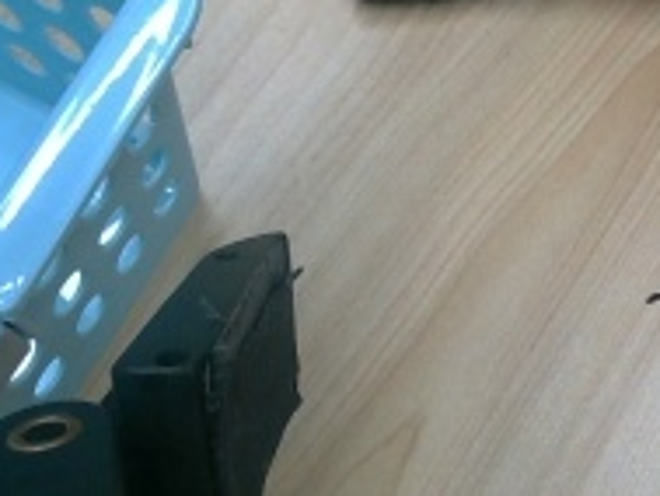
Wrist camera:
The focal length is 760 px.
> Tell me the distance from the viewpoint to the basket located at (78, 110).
11.4 cm from the camera.
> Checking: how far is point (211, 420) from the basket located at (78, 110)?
Just about 5.6 cm.
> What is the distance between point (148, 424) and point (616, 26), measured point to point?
I get 19.6 cm.
